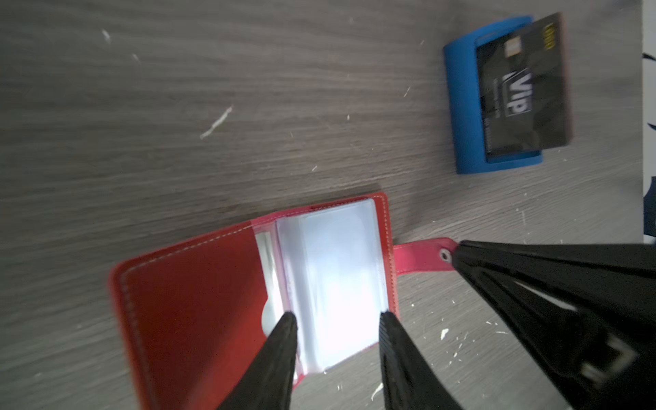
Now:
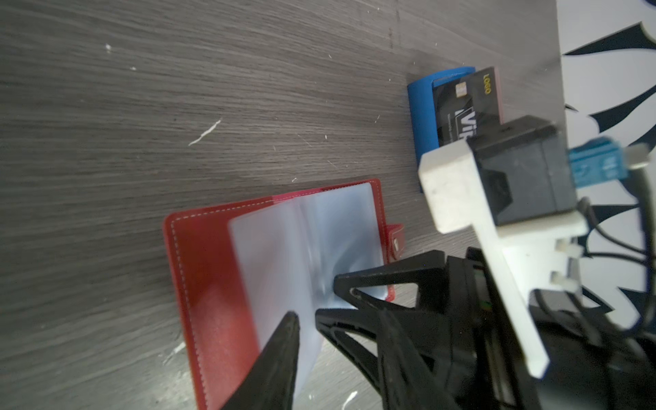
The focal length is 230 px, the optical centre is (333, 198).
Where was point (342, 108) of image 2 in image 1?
[367, 82]
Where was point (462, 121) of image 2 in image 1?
[512, 87]
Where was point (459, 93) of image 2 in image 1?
[510, 52]
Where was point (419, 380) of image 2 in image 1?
on the gripper
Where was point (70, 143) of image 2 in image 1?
[81, 145]
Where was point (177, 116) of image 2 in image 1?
[185, 106]
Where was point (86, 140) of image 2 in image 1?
[97, 140]
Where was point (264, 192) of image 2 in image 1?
[283, 185]
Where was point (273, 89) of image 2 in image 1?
[287, 66]
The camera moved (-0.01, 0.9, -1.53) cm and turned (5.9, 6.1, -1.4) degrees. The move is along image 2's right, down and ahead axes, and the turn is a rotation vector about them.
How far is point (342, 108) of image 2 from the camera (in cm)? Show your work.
Match in image 1: (367, 82)
Lens distortion: small, but non-square pixels can throw off triangulation
Depth by eye ≈ 19.0 cm
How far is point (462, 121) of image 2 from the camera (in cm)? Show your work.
Match in image 1: (512, 87)
Lens distortion: small, but non-square pixels can throw off triangulation
Depth by eye ≈ 21.4 cm
